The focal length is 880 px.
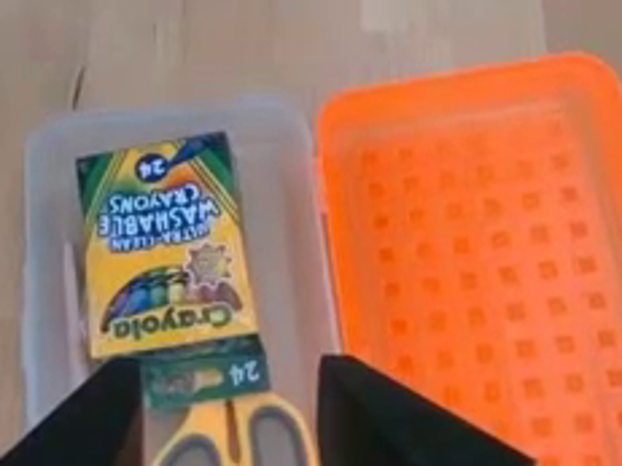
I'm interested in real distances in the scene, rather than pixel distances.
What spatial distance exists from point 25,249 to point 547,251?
0.241 meters

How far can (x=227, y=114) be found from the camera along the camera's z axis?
1.428 feet

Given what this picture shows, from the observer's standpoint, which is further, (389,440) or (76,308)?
(76,308)

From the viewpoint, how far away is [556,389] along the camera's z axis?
39.7 cm

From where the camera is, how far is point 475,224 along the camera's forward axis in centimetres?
42.5

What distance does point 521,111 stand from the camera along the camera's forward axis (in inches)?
17.45

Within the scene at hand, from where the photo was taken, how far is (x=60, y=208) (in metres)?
0.404

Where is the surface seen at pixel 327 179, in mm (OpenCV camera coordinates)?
(6, -25, 417)

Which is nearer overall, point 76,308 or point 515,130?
point 76,308

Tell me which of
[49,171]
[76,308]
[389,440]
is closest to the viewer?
[389,440]

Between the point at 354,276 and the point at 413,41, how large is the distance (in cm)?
13.4

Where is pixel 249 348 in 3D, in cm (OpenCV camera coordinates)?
(-2.8, 5.0, 37.7)

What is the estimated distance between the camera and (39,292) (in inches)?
15.39

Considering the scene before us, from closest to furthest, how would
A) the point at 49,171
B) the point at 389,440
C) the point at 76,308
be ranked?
the point at 389,440 → the point at 76,308 → the point at 49,171

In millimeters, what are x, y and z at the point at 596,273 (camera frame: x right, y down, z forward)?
(123, 18, 415)

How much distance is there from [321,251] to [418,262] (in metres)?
0.045

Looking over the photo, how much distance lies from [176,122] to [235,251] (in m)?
0.088

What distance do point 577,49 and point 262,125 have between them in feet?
0.546

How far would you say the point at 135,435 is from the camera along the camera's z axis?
8.5 cm

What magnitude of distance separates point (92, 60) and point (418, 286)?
0.656 ft

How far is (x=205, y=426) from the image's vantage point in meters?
0.375

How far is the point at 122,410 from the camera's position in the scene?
0.084 m
